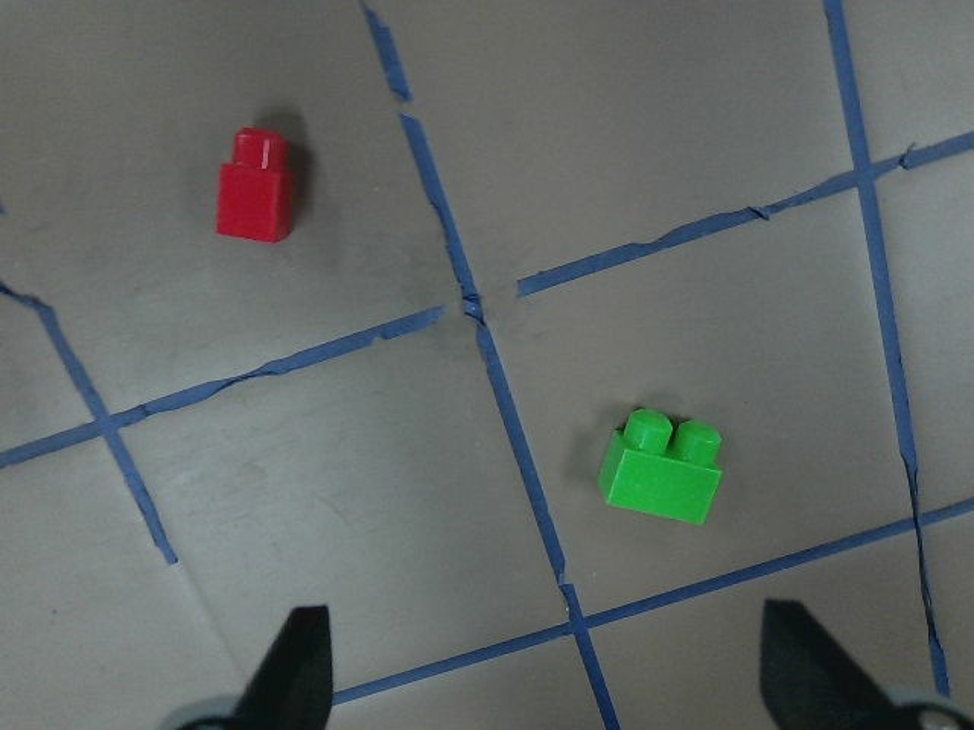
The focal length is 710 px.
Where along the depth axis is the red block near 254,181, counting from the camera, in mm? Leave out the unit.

367

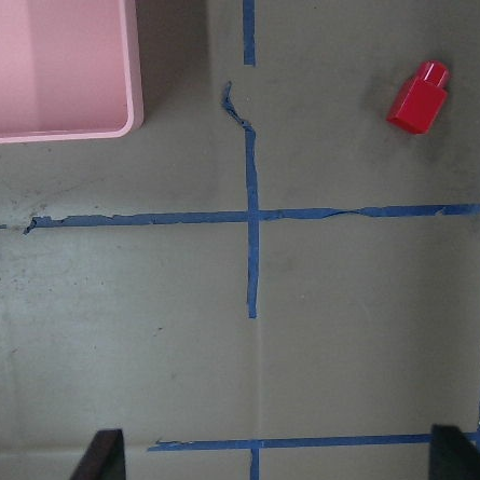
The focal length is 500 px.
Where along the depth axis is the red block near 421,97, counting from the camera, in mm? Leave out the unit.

426

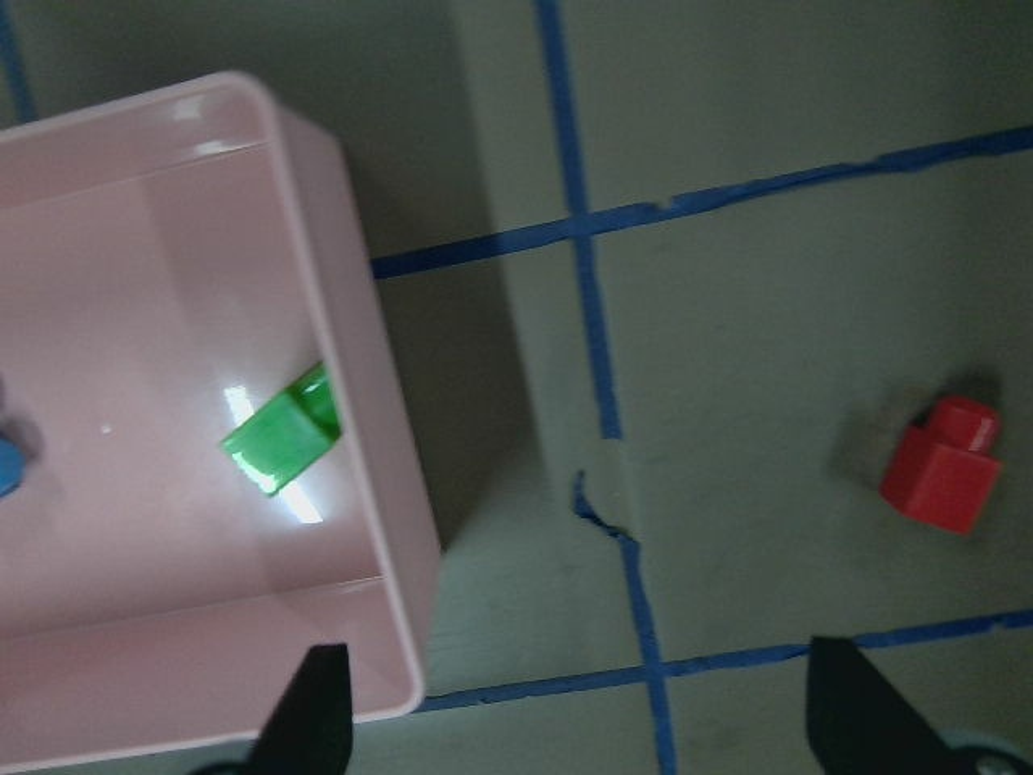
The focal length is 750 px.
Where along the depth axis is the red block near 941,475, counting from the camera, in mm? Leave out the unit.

344

